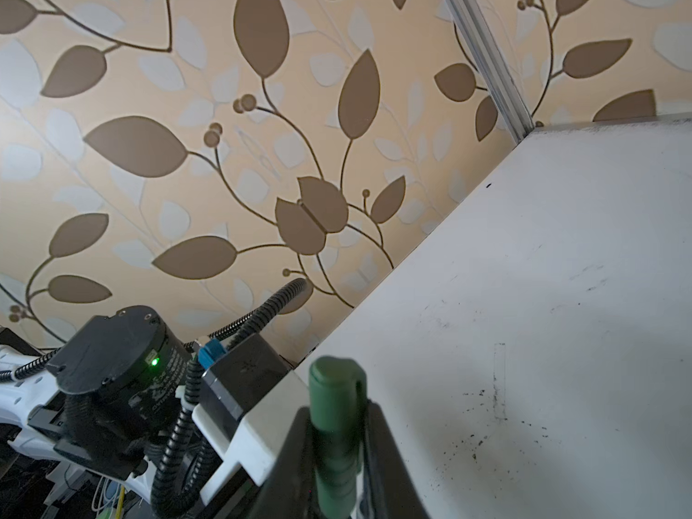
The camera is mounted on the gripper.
Q1. Is the green cap at [336, 408] or the point at [203, 271] the nearer one?
A1. the green cap at [336, 408]

Q2. Which is closer to the camera if you compare the point at [418, 156] and the point at [478, 269]?
A2. the point at [478, 269]

Q3. Judging from the image, how far is the point at [203, 271] from the green cap at [336, 408] (mm)?
A3. about 602 millimetres

Q4. Give the 3D distance separating the point at [72, 15] and the point at [418, 156]. (Unit: mm)
A4. about 634 millimetres

